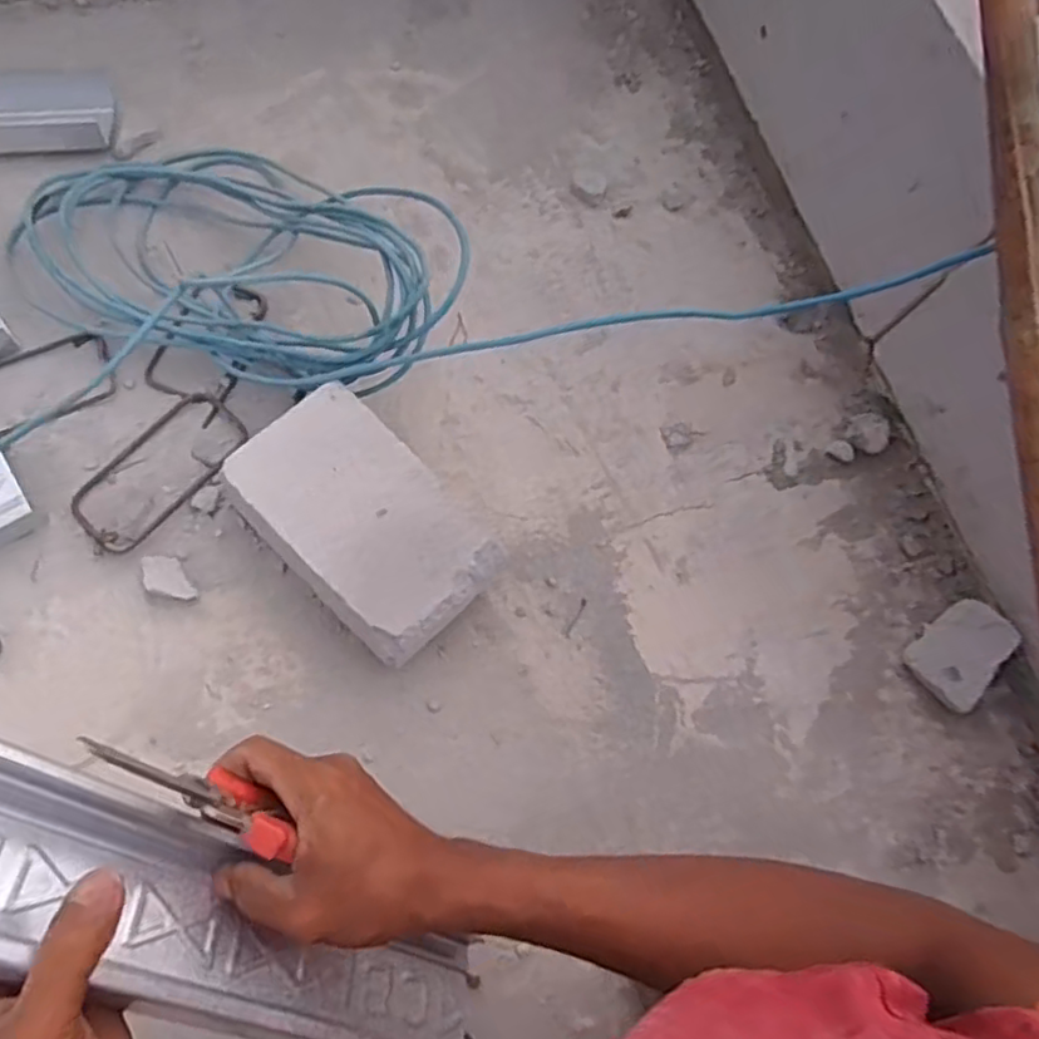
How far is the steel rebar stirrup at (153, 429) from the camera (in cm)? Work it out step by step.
Endpoints: (85, 534), (233, 388)
Actual size ≈ 17.5 cm
Size in pixels = √((233 − 85)² + (534 − 388)²) = 208 px
Focal length ≈ 780 px
Depth = focal length × actual size ÷ size in pixels = 780 × 17.5 ÷ 208 = 65.6 cm
